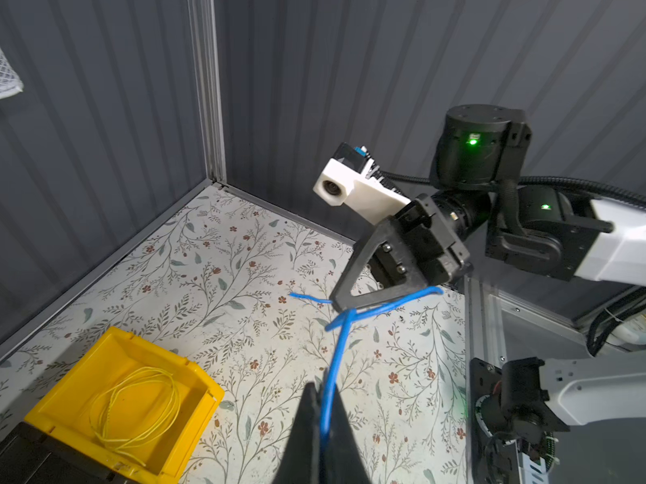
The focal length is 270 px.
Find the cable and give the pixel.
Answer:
(335,368)

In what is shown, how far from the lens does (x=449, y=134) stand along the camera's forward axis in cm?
24.6

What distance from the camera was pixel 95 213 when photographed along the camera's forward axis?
0.498 meters

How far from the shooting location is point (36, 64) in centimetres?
34.5

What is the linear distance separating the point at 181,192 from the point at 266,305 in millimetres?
383

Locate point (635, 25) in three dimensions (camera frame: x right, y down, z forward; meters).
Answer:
(0.407, -0.265, 0.362)

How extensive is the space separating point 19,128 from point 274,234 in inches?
17.19

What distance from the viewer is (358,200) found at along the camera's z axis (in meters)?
0.260

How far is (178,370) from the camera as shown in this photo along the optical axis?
387 millimetres

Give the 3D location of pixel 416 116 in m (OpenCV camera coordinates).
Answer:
(0.176, -0.223, 0.518)

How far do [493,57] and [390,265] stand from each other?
40.2 centimetres

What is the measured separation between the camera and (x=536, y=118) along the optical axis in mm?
456

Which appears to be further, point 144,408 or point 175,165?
point 175,165

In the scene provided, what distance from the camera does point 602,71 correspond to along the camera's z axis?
397mm

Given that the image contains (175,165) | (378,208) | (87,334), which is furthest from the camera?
(175,165)

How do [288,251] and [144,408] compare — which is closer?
[144,408]

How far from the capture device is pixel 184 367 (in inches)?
14.66

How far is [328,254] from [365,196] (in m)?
0.407
